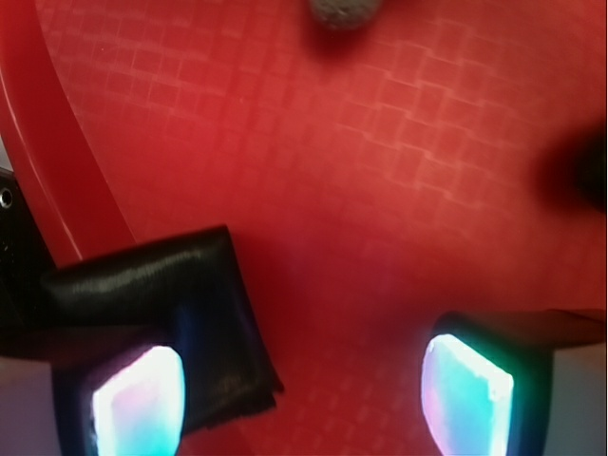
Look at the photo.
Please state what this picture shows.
The picture shows a close view of a red, textured surface with a black, folded-looking item lying on it and two brightly lit gripper fingers in the foreground.
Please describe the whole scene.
A red surface with a woven-looking texture fills most of the view, with a smooth raised red edge on the left. A black item with a slightly shiny surface lies at the lower left, while a grey rounded object and a dark object are partly visible at the top and right edges. Two gripper fingers with glowing, pale blue-green tips reach in from the bottom.
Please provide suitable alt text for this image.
Two glowing gripper fingers above a red textured surface with a black item on it.
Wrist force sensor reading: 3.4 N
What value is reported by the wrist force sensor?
The wrist force sensor reports 3.4 N.
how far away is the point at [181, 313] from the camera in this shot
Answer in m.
0.072
